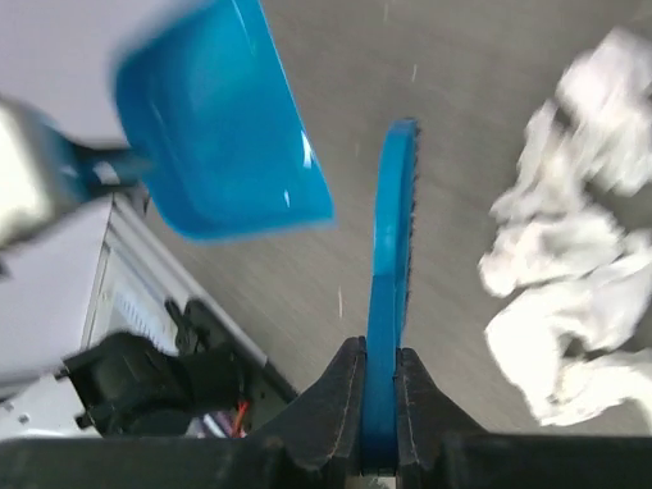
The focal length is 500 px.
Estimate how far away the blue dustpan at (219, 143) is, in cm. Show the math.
Real span ≈ 12.1 cm
Opposite edges: (175, 22), (253, 233)
Apparent span = √((253 − 175)² + (233 − 22)²) = 225 px
Distance from the camera = focal length × real span / apparent span = 500 × 12.1 / 225 = 26.9 cm
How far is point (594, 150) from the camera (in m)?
0.28
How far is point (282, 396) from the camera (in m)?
0.46
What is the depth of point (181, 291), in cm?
56.5
